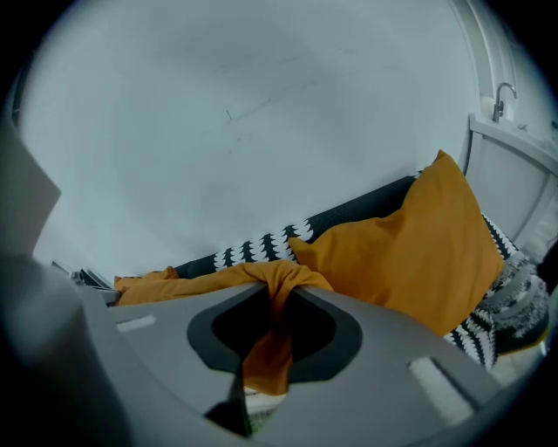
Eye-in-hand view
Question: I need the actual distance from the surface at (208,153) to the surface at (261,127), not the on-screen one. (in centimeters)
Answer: approx. 12.9 cm

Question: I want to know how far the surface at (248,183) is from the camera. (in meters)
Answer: approx. 0.305 m

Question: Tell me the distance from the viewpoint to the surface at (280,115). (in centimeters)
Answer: approx. 22.9 cm

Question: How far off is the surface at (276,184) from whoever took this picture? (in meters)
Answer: approx. 0.311 m

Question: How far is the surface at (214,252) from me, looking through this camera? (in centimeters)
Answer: approx. 41.6 cm

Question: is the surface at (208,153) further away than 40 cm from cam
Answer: no

